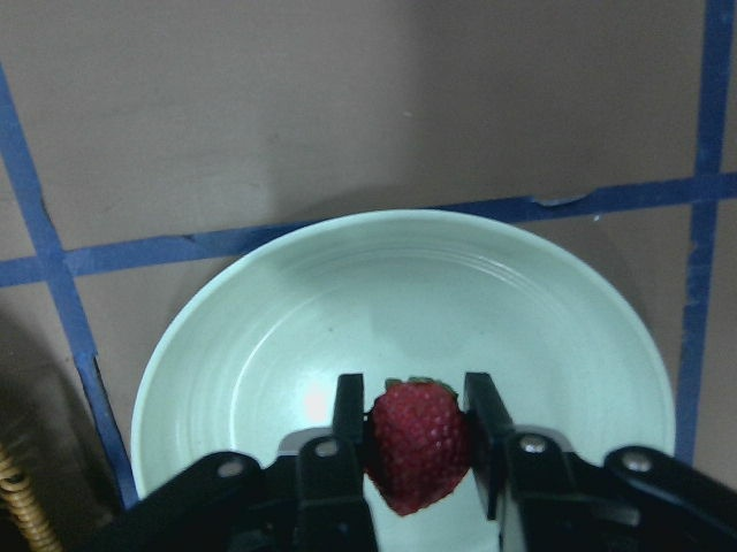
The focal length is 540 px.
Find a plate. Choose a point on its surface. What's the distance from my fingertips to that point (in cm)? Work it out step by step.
Where the fingertips would meet: at (416, 405), depth ≈ 15.9 cm
Plate: at (403, 293), depth ≈ 19.7 cm
Ahead = object depth - fingertip depth = 19.7 - 15.9 = 3.8 cm
Right of the fingertips ≈ -0.2 cm
Down from the fingertips ≈ -3.2 cm
Total distance = √(ahead² + right² + down²) = √(3.8² + (-0.2)² + (-3.2)²) = 5.0 cm
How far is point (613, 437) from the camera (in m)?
0.21
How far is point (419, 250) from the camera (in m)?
0.19
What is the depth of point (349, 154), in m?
0.19
